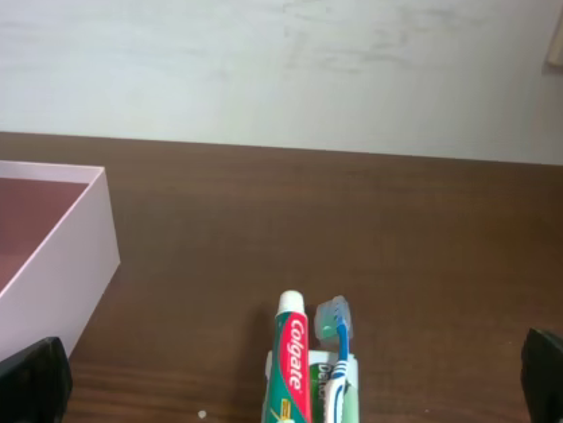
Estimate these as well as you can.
shift to point the gripper at the toothpaste tube at pixel <287, 410>:
Right: 0.2 inches; down: 4.5 inches.
the toothpaste tube at pixel <287, 410> forward separation from the fingertips along the gripper's axis:
3.3 inches.
